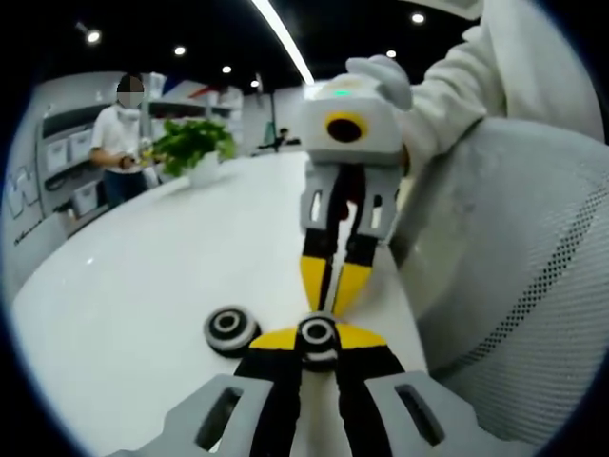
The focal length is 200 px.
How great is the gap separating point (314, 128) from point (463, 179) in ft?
0.54

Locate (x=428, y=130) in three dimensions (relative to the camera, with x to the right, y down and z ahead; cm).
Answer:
(13.4, -11.8, 18.4)

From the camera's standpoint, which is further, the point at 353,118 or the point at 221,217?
the point at 221,217

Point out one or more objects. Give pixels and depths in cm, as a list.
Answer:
- wheel (319, 335): 12.6 cm

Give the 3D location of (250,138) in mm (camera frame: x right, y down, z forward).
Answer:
(-1572, -2426, 4612)

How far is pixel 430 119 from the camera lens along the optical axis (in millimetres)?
177

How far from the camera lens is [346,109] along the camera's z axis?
0.10m

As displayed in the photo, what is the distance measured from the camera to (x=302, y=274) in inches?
5.96

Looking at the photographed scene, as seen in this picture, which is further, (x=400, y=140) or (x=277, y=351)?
(x=400, y=140)

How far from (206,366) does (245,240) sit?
0.642 feet

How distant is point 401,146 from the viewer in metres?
0.12

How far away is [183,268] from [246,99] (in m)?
5.53

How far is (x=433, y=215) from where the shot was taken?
7.91 inches

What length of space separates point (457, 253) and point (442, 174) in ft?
0.34

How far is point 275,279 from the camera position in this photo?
0.675ft

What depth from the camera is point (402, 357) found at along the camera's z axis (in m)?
0.12

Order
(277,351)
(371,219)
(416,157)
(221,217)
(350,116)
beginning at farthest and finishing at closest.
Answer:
(221,217)
(416,157)
(371,219)
(350,116)
(277,351)

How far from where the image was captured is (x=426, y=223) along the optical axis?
8.23 inches
